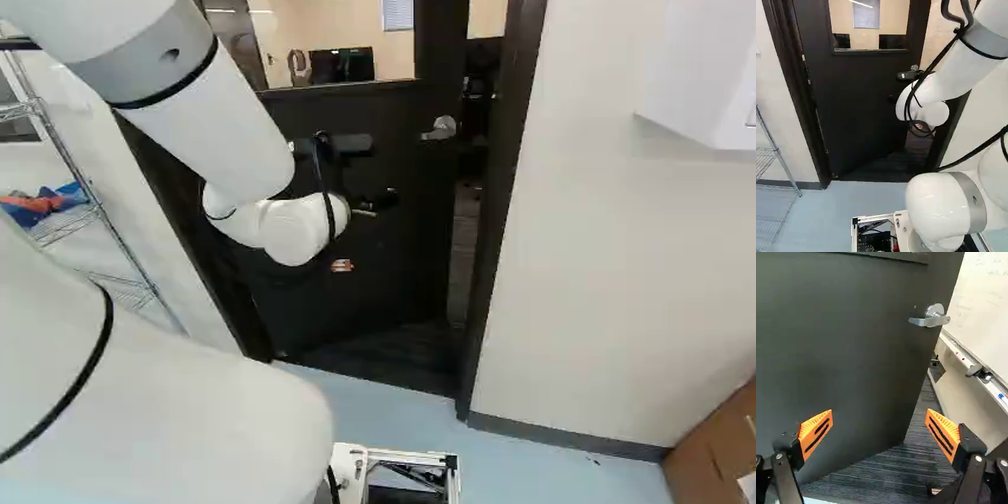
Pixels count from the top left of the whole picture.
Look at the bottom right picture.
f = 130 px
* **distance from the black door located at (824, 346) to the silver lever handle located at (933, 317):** 38 cm.
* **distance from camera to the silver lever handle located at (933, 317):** 45 cm.
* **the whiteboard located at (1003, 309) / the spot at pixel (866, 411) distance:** 96 cm.
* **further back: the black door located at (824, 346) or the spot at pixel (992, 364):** The spot at pixel (992, 364).
